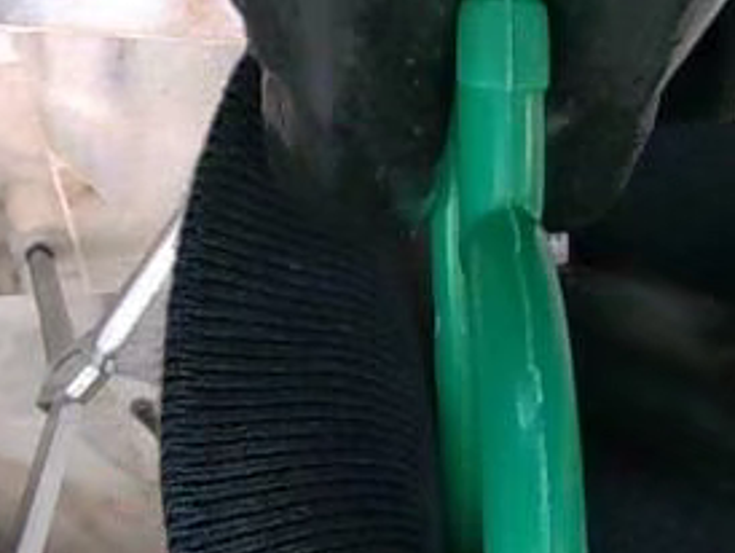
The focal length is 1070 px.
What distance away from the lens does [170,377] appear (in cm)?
9.0

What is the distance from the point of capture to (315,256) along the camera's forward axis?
0.09 metres

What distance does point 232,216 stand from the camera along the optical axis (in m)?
0.09

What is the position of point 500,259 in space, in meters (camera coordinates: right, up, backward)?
(0.008, 0.001, -0.066)

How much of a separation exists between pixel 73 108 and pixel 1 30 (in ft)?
0.32

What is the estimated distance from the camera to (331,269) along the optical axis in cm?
9.0

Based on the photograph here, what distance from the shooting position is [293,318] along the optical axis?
8.8cm

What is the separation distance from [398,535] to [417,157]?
3.0cm

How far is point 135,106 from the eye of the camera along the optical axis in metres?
1.04

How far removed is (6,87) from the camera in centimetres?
105.5

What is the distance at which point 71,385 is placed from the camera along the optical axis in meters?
0.84

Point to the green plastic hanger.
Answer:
(505, 457)

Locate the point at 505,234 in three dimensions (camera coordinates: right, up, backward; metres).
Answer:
(0.008, 0.002, -0.066)

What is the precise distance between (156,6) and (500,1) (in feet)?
3.12
